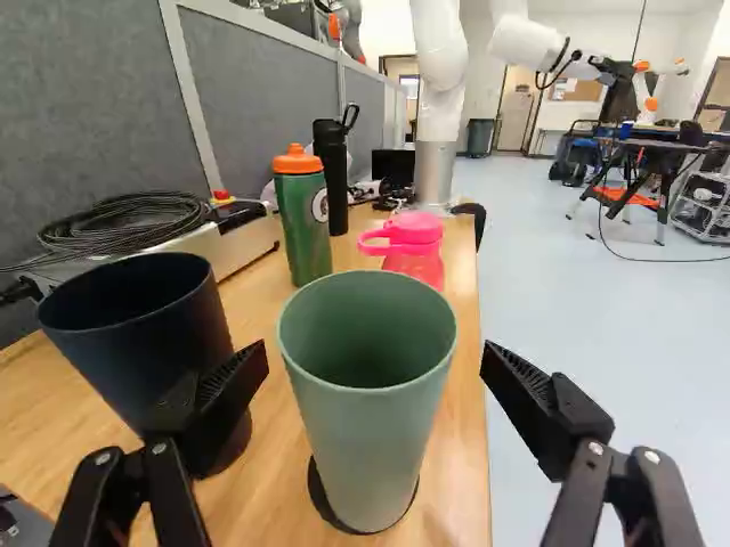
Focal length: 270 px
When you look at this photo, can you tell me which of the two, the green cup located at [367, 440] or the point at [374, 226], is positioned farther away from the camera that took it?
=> point at [374, 226]
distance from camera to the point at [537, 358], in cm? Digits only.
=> 127.1
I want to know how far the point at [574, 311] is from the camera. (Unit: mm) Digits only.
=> 1589
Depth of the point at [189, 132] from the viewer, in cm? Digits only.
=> 59.3
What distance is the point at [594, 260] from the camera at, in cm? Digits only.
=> 216.0
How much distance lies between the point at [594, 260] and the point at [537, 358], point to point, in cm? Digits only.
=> 143.0
